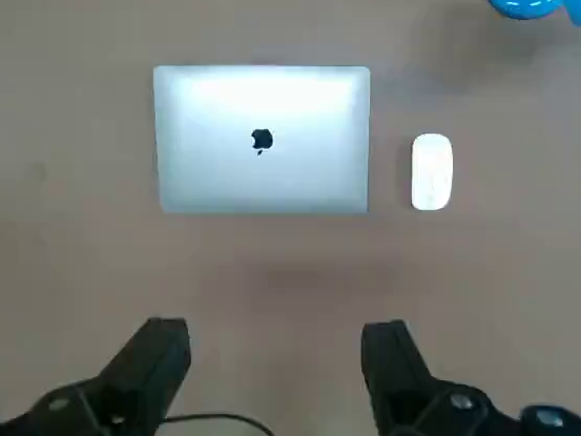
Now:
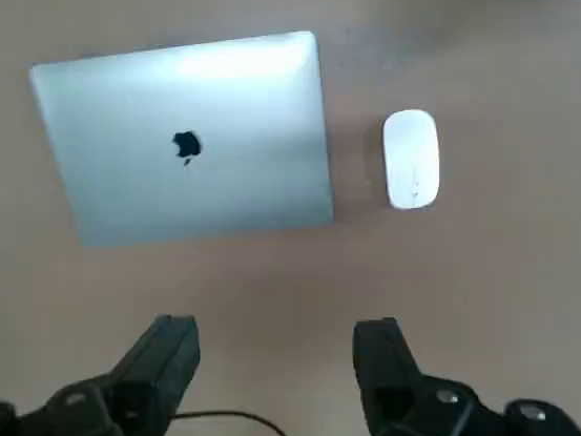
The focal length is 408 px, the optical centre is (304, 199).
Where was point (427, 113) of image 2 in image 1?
[445, 138]
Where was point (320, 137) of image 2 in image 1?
[365, 146]
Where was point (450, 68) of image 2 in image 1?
[465, 107]
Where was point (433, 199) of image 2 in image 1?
[445, 204]
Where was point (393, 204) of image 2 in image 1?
[414, 205]
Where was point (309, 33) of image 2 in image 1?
[366, 68]
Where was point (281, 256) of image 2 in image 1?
[319, 239]
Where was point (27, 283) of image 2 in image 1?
[107, 238]
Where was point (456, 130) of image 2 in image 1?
[466, 154]
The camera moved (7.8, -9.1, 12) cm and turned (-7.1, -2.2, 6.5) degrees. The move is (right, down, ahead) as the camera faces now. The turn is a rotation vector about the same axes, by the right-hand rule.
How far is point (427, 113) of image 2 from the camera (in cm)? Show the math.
Match in image 1: (445, 138)
Lens distortion: small
Corrected for the turn = (445, 138) rotated by (7.1, 2.2, -6.5) degrees = (456, 66)
Parallax in y = 66 − 113 = -47 px
Pixels from centre = 66 − 199 = -133 px
Depth = (focal length × move down − pixels from centre × move ahead) / parallax = (408 × (-9.1) − (-133) × 12) / (-47) = (-3712.8 − (-1596)) / (-47) = -2116.8 / (-47) = 45.0 cm
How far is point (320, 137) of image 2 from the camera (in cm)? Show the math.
Match in image 1: (365, 146)
Lens distortion: small
Corrected for the turn = (365, 146) rotated by (7.1, 2.2, -6.5) degrees = (373, 85)
Parallax in x = 373 − 320 = 53 px
Pixels from centre = 373 − 304 = 69 px
Depth = (focal length × move right − pixels from centre × move ahead) / parallax = (408 × 7.8 − 69 × 12) / 53 = (3182.4 − 828) / 53 = 2354.4 / 53 = 44.4 cm
